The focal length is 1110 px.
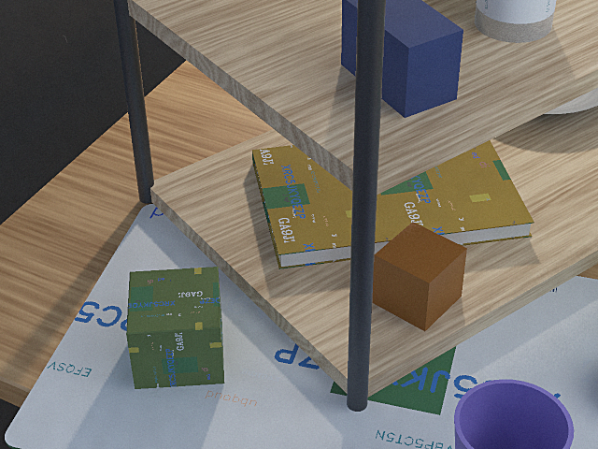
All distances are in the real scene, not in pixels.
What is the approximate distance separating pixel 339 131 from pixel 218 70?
0.11m

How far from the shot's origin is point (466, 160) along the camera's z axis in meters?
0.95

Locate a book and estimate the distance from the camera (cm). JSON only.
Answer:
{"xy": [429, 199], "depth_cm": 91.2}

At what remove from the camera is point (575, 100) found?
1.04 m

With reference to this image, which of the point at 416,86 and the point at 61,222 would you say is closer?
the point at 416,86

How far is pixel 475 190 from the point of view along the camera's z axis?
3.020 ft

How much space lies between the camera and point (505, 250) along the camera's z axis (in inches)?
34.90

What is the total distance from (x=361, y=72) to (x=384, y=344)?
267 mm

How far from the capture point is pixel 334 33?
78.9cm

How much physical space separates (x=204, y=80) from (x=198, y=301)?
38.9cm

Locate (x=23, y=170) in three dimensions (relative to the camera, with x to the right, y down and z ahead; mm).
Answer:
(-281, -55, 1126)

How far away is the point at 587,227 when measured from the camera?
2.974 ft

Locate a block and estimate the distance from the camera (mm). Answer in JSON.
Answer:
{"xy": [419, 275], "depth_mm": 793}

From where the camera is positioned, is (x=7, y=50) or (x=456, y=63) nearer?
(x=456, y=63)

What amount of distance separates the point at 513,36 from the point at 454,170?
190 millimetres

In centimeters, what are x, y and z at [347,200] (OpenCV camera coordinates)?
(4.0, -2.0, 91.2)

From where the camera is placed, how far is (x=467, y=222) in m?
0.89

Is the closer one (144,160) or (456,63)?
(456,63)

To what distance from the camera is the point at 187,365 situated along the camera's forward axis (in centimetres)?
78.5
